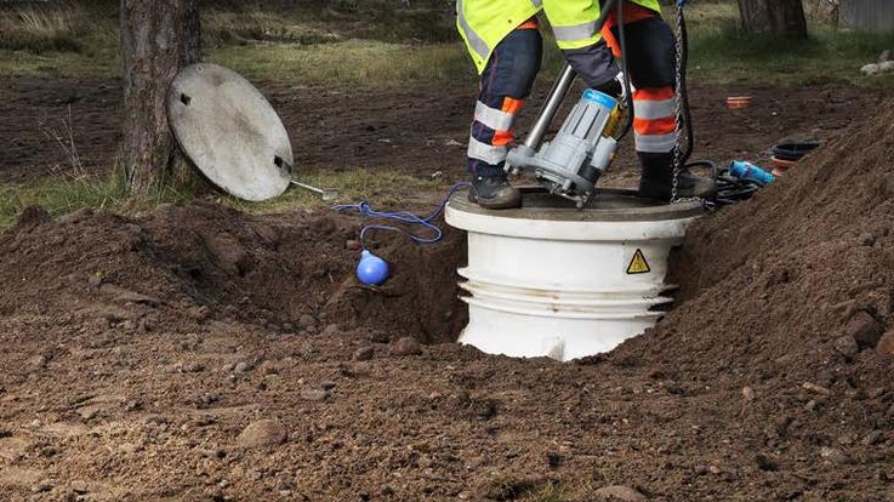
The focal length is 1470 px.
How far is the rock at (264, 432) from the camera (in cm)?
387.5
